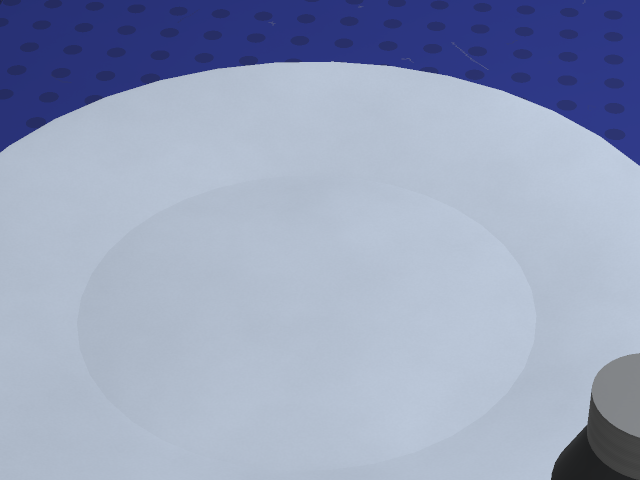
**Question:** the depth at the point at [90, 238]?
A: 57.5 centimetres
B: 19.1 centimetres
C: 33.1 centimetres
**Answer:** A

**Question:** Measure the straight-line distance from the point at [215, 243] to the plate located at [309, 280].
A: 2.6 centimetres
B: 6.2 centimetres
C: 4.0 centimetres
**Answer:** C

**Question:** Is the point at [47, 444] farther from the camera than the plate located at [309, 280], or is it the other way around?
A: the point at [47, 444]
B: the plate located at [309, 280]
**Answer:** B

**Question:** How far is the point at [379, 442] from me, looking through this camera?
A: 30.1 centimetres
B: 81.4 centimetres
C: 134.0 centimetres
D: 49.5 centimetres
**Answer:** D

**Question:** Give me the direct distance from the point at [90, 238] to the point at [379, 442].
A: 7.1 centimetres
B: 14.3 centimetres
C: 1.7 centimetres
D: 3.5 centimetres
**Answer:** B

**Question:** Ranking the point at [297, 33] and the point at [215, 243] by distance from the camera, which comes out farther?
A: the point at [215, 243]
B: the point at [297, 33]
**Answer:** B

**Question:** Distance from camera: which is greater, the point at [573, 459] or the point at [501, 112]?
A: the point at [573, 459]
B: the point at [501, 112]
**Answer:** B

